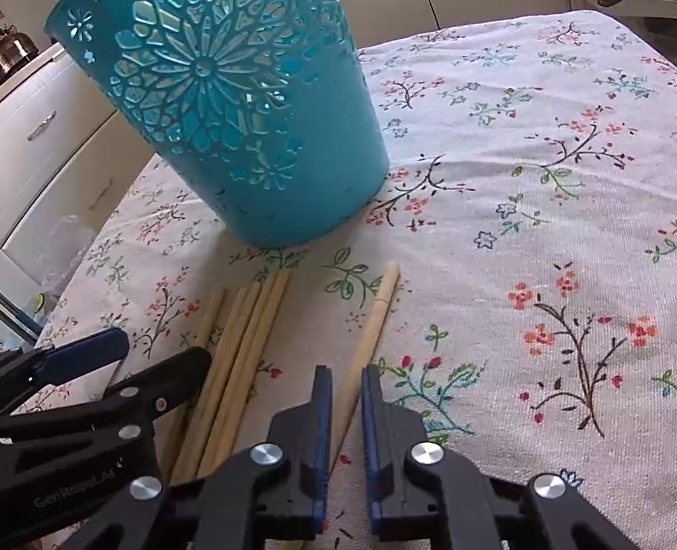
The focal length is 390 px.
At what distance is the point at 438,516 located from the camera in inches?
2.51

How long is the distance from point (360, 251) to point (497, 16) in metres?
0.985

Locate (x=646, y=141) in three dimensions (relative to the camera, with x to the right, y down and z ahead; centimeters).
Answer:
(15.2, -6.7, 14.0)

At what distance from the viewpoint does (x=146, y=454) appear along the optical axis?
3.75 inches

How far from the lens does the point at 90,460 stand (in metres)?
0.083

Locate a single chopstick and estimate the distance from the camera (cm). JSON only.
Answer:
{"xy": [371, 326], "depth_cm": 14.6}

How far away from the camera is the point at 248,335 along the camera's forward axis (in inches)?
6.49

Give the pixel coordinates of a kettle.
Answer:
[7, 50]

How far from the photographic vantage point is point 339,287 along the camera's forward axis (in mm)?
166

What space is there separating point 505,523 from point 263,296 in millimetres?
140

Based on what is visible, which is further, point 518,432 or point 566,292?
point 566,292

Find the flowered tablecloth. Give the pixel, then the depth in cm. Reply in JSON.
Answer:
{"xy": [603, 215], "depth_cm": 13.0}

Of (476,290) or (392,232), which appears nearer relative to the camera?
(476,290)

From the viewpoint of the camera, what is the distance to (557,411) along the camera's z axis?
0.315 feet

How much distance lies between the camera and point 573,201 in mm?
141

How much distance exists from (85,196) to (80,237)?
1.128 ft

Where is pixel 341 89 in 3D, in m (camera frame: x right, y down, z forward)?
(0.001, -0.079, 0.154)

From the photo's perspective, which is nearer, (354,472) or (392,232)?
(354,472)

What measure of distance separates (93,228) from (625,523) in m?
1.412

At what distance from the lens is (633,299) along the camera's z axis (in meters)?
0.104
